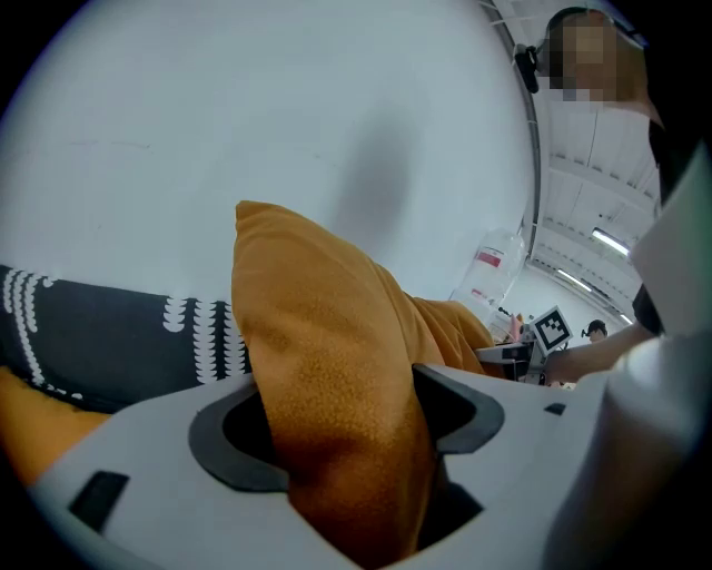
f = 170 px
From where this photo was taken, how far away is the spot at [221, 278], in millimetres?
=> 312 mm.
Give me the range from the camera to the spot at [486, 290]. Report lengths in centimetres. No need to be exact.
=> 90 cm.
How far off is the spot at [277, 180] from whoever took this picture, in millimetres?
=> Roughly 286 mm from the viewpoint.
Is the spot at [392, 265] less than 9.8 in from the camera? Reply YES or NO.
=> NO
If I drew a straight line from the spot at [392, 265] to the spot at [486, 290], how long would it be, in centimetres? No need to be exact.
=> It comes to 79 cm.
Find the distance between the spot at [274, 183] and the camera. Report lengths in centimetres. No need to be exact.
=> The spot at [274, 183] sits about 29 cm away.
